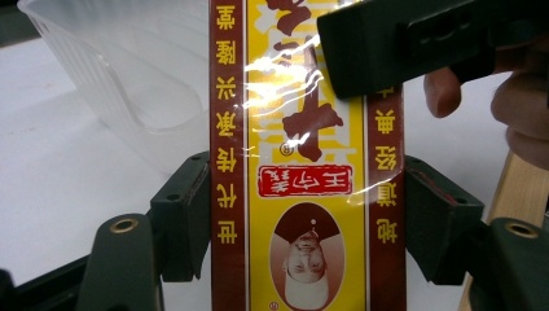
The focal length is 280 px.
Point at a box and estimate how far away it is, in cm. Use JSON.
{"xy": [307, 147], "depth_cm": 7.9}
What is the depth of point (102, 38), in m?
0.225
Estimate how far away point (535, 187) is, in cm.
20.7
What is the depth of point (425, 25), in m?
0.072
